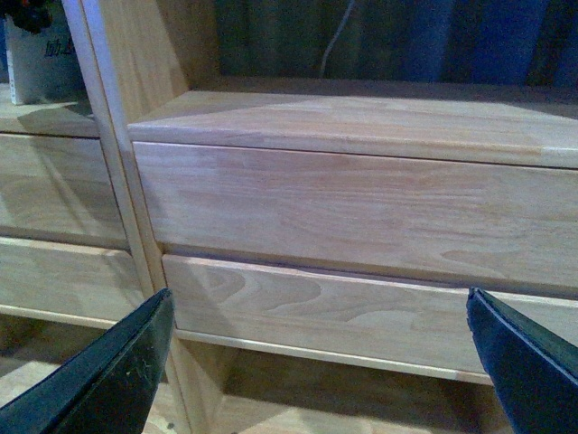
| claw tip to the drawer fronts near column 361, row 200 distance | 28.0 cm |
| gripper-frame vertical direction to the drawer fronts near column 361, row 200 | down |
